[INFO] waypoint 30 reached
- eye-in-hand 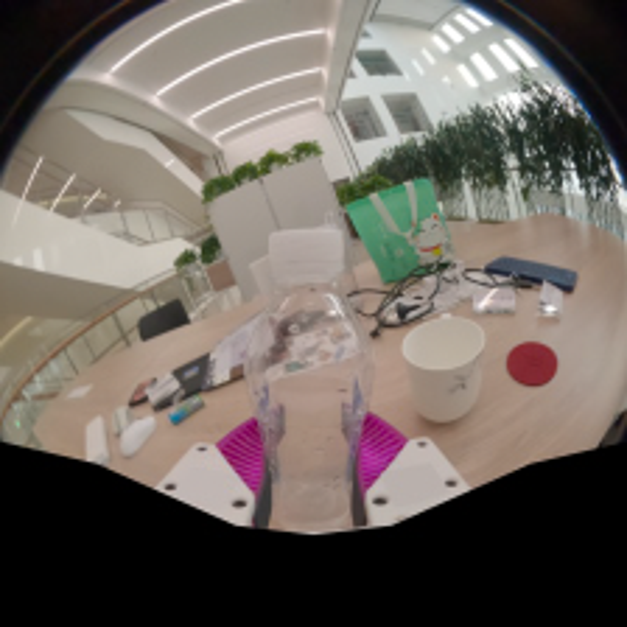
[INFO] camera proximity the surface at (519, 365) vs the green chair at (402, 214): The surface at (519, 365).
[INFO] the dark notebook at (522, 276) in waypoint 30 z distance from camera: 40 centimetres.
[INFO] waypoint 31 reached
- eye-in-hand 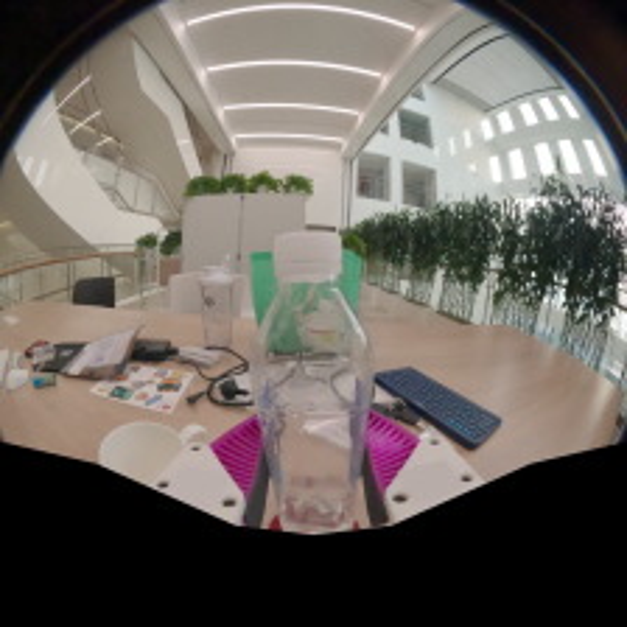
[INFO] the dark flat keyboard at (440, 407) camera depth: 36 centimetres.
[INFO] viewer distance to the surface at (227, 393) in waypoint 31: 37 centimetres.
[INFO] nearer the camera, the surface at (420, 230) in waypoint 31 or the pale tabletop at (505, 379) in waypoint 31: The pale tabletop at (505, 379) in waypoint 31.
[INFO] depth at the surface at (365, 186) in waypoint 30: 270 centimetres.
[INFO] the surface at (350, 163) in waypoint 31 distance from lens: 615 centimetres.
